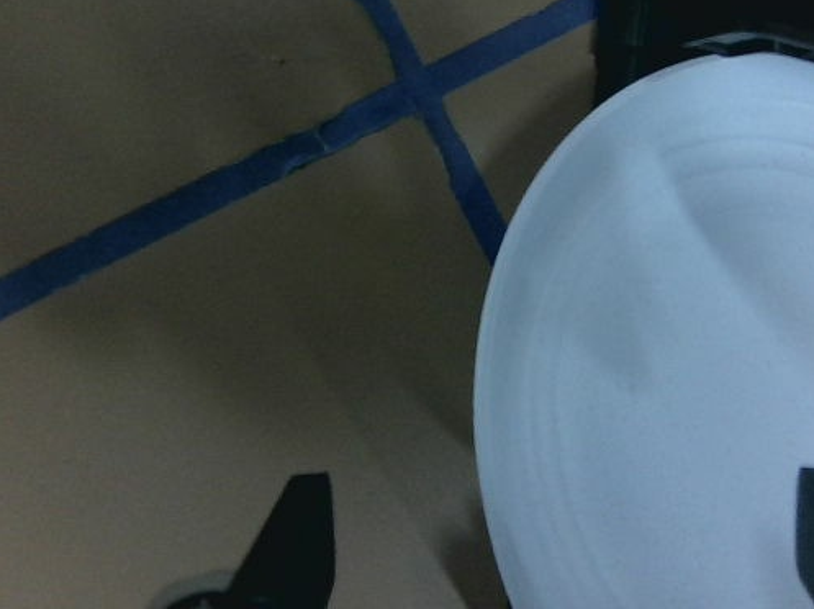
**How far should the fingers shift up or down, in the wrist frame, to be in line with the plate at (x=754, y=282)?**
31 mm up

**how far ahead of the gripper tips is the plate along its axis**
Roughly 68 mm

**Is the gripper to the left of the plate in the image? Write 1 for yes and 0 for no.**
1

